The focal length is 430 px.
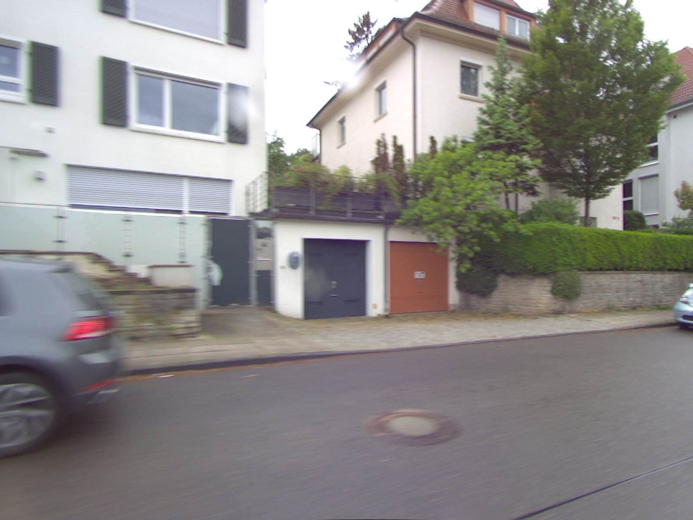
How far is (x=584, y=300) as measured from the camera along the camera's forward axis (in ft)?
39.8

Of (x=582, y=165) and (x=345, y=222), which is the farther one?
(x=582, y=165)

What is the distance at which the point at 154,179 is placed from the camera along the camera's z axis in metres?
12.6

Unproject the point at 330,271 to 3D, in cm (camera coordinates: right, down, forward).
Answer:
(-46, 31, 1238)

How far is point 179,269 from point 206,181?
18.6 ft

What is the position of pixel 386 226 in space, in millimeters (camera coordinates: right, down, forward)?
(1217, -974, 12889)

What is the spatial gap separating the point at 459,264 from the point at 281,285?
4845 millimetres

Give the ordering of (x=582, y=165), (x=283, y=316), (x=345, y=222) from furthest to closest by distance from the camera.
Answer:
1. (x=582, y=165)
2. (x=345, y=222)
3. (x=283, y=316)

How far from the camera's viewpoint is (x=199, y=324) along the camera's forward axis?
8280 mm

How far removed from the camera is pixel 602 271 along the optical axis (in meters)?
12.5

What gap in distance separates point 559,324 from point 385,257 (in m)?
5.26

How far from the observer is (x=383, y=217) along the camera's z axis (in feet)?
41.2

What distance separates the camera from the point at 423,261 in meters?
13.6

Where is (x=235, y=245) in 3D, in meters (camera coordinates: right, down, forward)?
(-2.75, -0.36, 10.85)

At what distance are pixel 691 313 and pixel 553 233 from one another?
3.65 m

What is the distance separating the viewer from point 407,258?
13354 millimetres

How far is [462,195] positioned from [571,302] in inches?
175

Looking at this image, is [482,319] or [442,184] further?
[442,184]

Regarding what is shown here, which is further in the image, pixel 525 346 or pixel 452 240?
pixel 452 240

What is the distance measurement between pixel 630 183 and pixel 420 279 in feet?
63.2

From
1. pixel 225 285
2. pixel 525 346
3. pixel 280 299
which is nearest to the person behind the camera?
pixel 525 346

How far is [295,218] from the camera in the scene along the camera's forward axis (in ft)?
38.0

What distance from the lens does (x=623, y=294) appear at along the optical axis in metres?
12.9
